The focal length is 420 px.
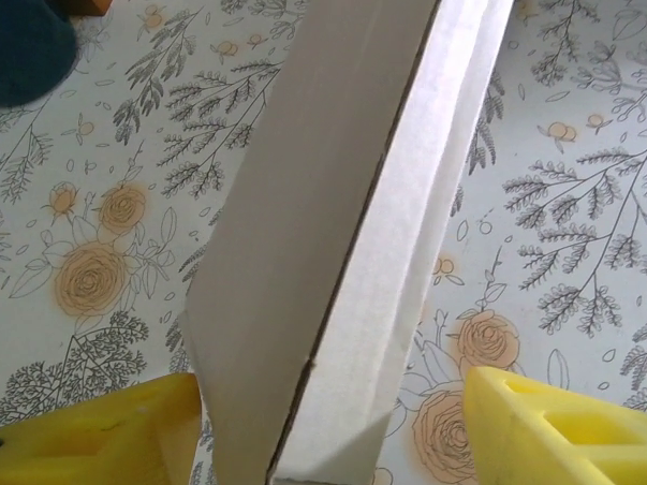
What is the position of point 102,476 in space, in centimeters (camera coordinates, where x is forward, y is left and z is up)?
(5.7, 3.1, -3.2)

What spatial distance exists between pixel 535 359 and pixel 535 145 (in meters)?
0.109

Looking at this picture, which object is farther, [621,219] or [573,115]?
[573,115]

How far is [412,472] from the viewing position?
0.172 metres

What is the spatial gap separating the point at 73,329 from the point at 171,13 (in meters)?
0.213

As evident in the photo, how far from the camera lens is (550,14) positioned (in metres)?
0.244

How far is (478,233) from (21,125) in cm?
28.0

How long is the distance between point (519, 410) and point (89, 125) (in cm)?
27.4

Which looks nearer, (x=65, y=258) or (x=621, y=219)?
(x=621, y=219)

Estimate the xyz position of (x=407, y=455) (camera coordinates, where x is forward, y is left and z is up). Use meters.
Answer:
(0.174, -0.035, -0.089)

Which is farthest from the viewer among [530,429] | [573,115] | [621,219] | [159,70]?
[159,70]

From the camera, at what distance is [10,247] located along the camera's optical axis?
0.756 ft

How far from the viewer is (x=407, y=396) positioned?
0.597 feet

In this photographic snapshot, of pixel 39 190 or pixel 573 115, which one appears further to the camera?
pixel 39 190

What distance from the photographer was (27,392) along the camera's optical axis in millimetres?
201

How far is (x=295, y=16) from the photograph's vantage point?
0.267 m

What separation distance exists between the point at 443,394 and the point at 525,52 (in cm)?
19.5

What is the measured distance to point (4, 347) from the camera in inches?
8.28

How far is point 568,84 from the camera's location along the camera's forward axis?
0.743 ft

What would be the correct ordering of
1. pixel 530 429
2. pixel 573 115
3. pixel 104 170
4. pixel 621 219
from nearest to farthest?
1. pixel 530 429
2. pixel 621 219
3. pixel 573 115
4. pixel 104 170

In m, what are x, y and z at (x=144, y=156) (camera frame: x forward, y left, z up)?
(0.242, 0.104, 0.050)

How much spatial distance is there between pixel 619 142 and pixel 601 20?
82mm

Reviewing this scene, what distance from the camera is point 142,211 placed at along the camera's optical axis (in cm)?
22.9
